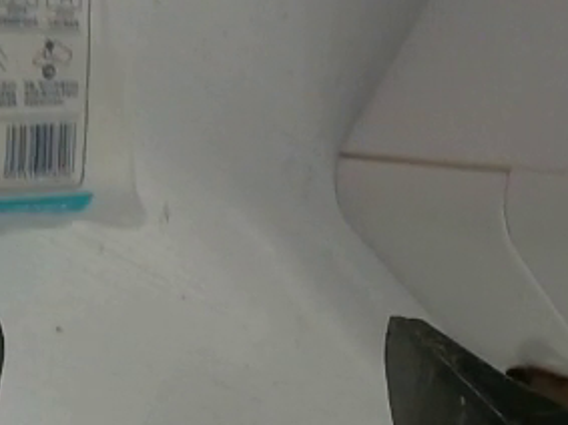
**Work out whether the spot at pixel [65, 367] or the spot at pixel [390, 127] is the more distant one.**
spot at pixel [390, 127]

**If I'm looking through this camera, how far away is the spot at pixel [27, 315]? Use inches. Digits only.**
9.2

**At what distance from the camera does the spot at pixel [550, 33] appear? Use inches. Digits only.**
10.9

**Tell me the distance from the camera to the spot at pixel [189, 75]. Use inches. Digits only.**
10.3

**How far away does the spot at pixel [257, 211] sit from the point where this was shot? Use inches. Digits only.**
11.4

**Find the depth of the spot at pixel [217, 61]. Use inches. Digits only.**
10.6

